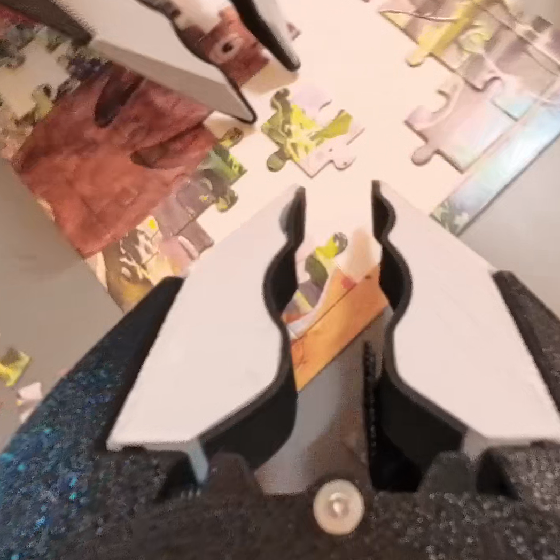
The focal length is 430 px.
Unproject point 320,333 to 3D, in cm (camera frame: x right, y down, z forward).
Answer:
(1.8, 2.0, 17.1)

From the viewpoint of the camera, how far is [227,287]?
0.307 feet

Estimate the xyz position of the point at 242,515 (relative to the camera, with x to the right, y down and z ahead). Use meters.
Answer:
(-0.003, 0.027, 0.056)

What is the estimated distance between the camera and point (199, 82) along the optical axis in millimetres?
163

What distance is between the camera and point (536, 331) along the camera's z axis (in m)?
0.075

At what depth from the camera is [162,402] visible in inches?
2.93

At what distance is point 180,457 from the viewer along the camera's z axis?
0.067 meters

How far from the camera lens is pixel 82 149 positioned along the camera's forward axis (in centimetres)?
21.1

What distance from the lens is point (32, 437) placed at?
0.072m

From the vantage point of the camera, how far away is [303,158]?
0.595 ft

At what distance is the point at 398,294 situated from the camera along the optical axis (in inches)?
4.03

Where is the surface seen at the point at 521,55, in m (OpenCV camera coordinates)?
(0.104, -0.096, 0.161)
